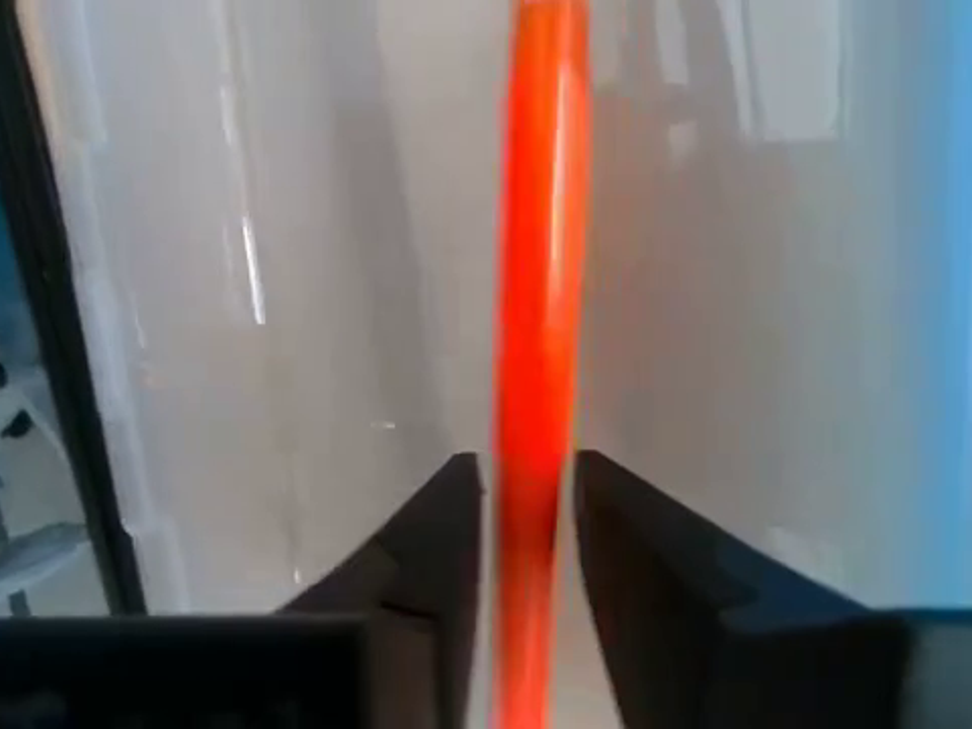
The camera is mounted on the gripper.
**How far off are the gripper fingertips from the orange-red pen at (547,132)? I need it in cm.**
5.4cm

